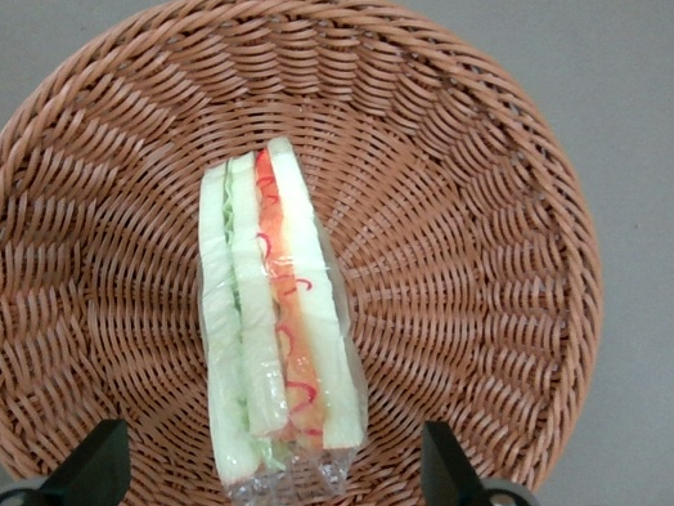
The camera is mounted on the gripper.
Do you have the basket in sight? Yes or no? Yes.
depth of the surface at (440, 88)
Use cm. Number only. 22.9
What's the camera's distance to the surface at (67, 292) in cm? Number only. 25.5
